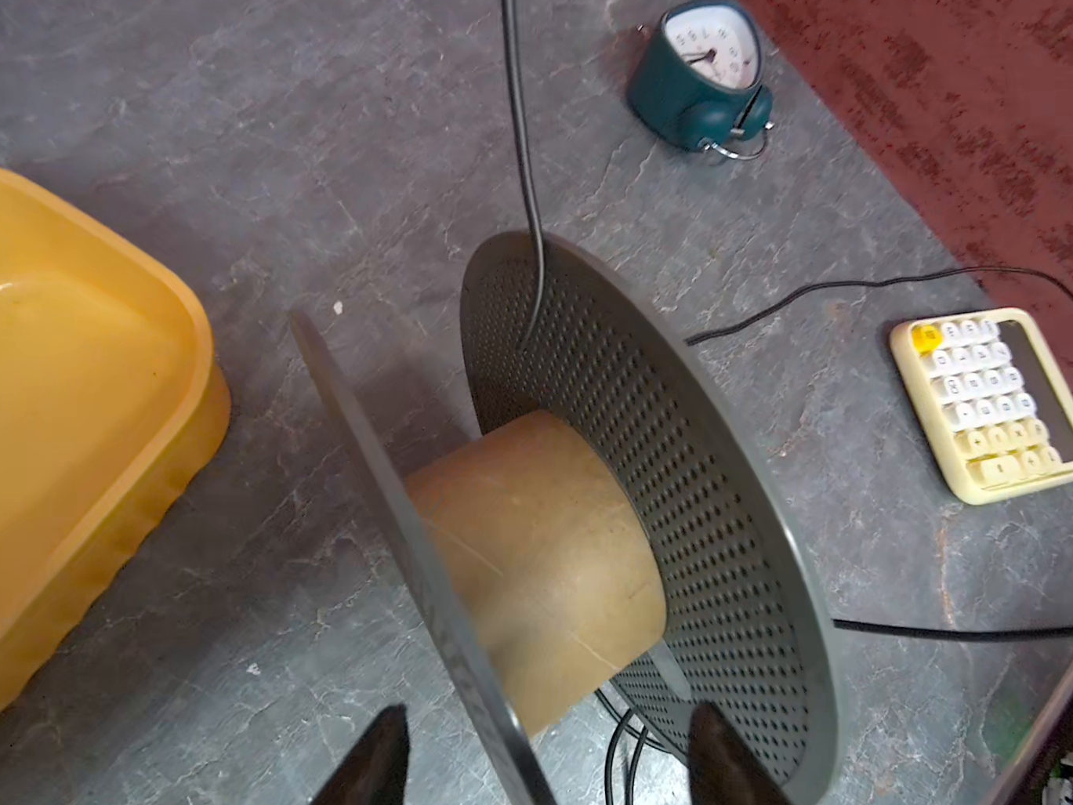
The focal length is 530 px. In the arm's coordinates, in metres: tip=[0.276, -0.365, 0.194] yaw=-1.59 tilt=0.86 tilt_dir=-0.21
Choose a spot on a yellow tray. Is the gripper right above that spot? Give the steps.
Yellow tray: at (17, 394)
Where the gripper would land: (543, 738)
Error right in the picture ≈ -0.219 m
Error up in the picture ≈ 0.125 m
Picture right, in the arm's axes = (cos(yaw), sin(yaw)) = (cos(-1.59), sin(-1.59)) = (-0.019, -1.000)
Picture up, in the arm's axes = (-sin(yaw), cos(yaw)) = (1.000, -0.019)
Move = error right * picture right + error up * picture up = -0.219 * (-0.019, -1.000) + 0.125 * (1.000, -0.019) = (0.129, 0.217) m
Target = tip + move = (0.276, -0.365) + (0.129, 0.217) = (0.405, -0.148) m
Length of the move = sqrt(0.129^2 + 0.217^2) = 0.252 m
Lined up (within 0.02 m)? 0.252 >= 0.02, so no
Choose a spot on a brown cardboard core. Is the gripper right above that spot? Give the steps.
Brown cardboard core: at (534, 528)
Where the gripper would land: (543, 738)
Error right in the picture ≈ 0.007 m
Error up in the picture ≈ 0.044 m
Picture right, in the arm's axes = (cos(yaw), sin(yaw)) = (cos(-1.59), sin(-1.59)) = (-0.019, -1.000)
Picture up, in the arm's axes = (-sin(yaw), cos(yaw)) = (1.000, -0.019)
Move = error right * picture right + error up * picture up = 0.007 * (-0.019, -1.000) + 0.044 * (1.000, -0.019) = (0.044, -0.008) m
Target = tip + move = (0.276, -0.365) + (0.044, -0.008) = (0.320, -0.373) m
Length of the move = sqrt(0.044^2 + (-0.008)^2) = 0.045 m
Lined up (within 0.02 m)? 0.045 >= 0.02, so no
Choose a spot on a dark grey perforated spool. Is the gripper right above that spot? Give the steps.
Dark grey perforated spool: at (603, 368)
Where the gripper would land: (543, 738)
Error right in the picture ≈ 0.020 m
Error up in the picture ≈ 0.077 m
Picture right, in the arm's axes = (cos(yaw), sin(yaw)) = (cos(-1.59), sin(-1.59)) = (-0.019, -1.000)
Picture up, in the arm's axes = (-sin(yaw), cos(yaw)) = (1.000, -0.019)
Move = error right * picture right + error up * picture up = 0.020 * (-0.019, -1.000) + 0.077 * (1.000, -0.019) = (0.077, -0.021) m
Target = tip + move = (0.276, -0.365) + (0.077, -0.021) = (0.353, -0.386) m
Length of the move = sqrt(0.077^2 + (-0.021)^2) = 0.080 m
Lined up (within 0.02 m)? 0.080 >= 0.02, so no
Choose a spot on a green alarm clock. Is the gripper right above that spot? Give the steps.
Green alarm clock: at (697, 94)
Where the gripper would land: (543, 738)
Error right in the picture ≈ 0.139 m
Error up in the picture ≈ 0.350 m
Picture right, in the arm's axes = (cos(yaw), sin(yaw)) = (cos(-1.59), sin(-1.59)) = (-0.019, -1.000)
Picture up, in the arm's axes = (-sin(yaw), cos(yaw)) = (1.000, -0.019)
Move = error right * picture right + error up * picture up = 0.139 * (-0.019, -1.000) + 0.350 * (1.000, -0.019) = (0.347, -0.146) m
Target = tip + move = (0.276, -0.365) + (0.347, -0.146) = (0.623, -0.511) m
Length of the move = sqrt(0.347^2 + (-0.146)^2) = 0.376 m
Lined up (within 0.02 m)? 0.376 >= 0.02, so no
